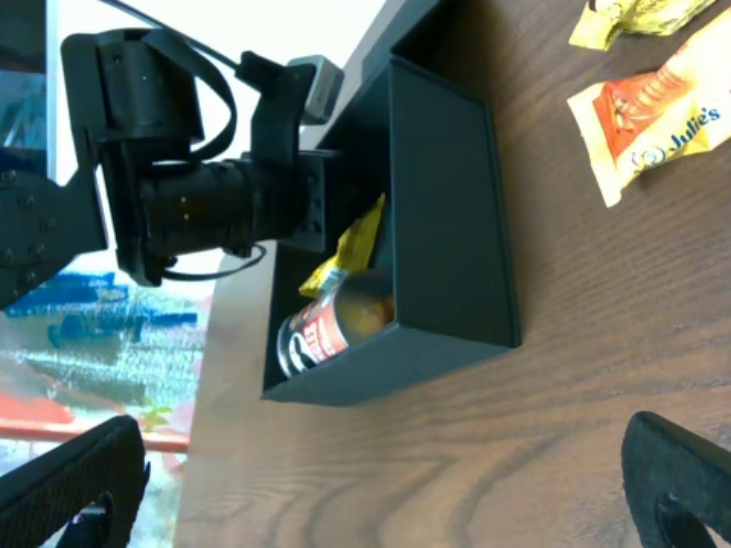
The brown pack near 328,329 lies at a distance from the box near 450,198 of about 12 cm.
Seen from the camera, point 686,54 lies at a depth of 19 cm.
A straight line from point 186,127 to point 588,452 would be 27 cm long.
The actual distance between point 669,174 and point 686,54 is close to 5 cm.
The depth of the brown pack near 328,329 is 32 cm.
